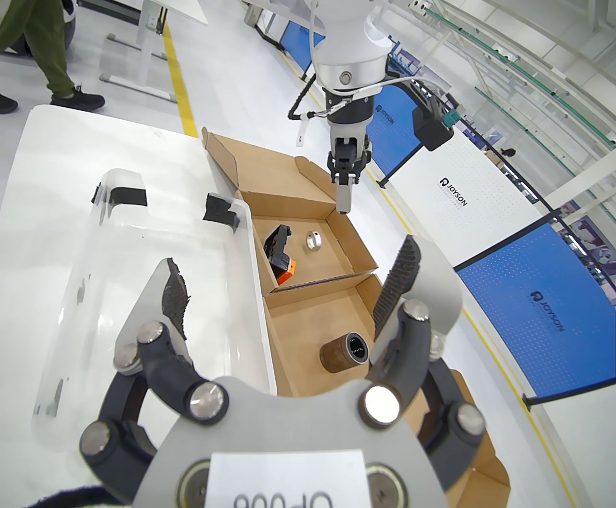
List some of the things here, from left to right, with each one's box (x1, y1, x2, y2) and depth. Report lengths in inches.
1. clear plastic tray: [33, 169, 276, 449], 13.6 in
2. black shoe: [51, 86, 105, 112], 46.7 in
3. black plastic part: [138, 325, 229, 425], 2.6 in
4. cardboard box: [203, 128, 378, 295], 21.7 in
5. black plastic part: [203, 193, 240, 233], 14.9 in
6. black plastic part: [264, 224, 292, 279], 16.8 in
7. blue partition panel: [281, 22, 324, 72], 158.8 in
8. silver metal ring: [306, 231, 322, 252], 22.0 in
9. brown metal cylinder: [320, 332, 369, 373], 14.2 in
10. black plastic part: [324, 90, 374, 125], 10.2 in
11. black plastic part: [366, 306, 432, 415], 2.6 in
12. blue partition panel: [367, 85, 420, 176], 118.8 in
13. black plastic part: [372, 235, 421, 340], 3.9 in
14. white partition panel: [388, 129, 541, 266], 95.8 in
15. black plastic part: [418, 359, 485, 491], 2.2 in

